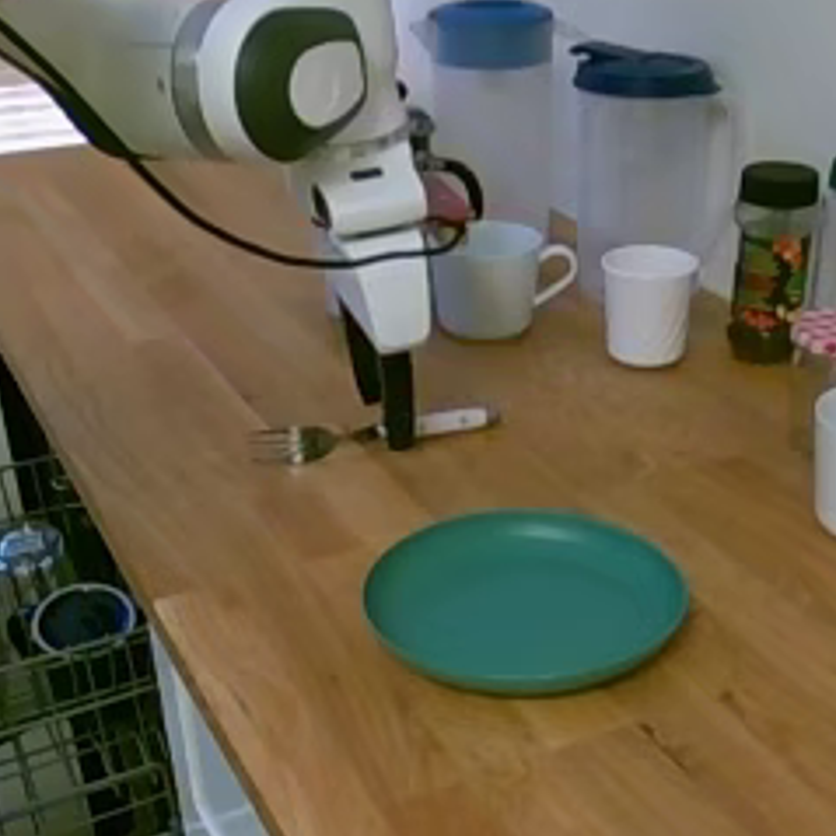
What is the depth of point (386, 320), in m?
0.884
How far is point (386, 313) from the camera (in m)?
0.882
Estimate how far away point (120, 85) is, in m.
0.807
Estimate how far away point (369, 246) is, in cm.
86.7
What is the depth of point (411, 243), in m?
0.873
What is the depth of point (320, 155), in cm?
87.8
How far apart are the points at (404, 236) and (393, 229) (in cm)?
0.9
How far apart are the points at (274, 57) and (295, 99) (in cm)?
2.6
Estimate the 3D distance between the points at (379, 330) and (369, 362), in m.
0.162
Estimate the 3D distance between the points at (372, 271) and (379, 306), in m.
0.023
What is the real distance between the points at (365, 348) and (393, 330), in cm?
15.5
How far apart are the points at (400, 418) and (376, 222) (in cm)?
15.8
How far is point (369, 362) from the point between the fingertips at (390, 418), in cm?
5.0
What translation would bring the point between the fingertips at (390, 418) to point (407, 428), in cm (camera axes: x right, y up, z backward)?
1.7, -1.4, 4.6
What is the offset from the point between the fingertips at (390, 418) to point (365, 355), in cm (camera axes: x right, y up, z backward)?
-2.0, 5.0, -1.0
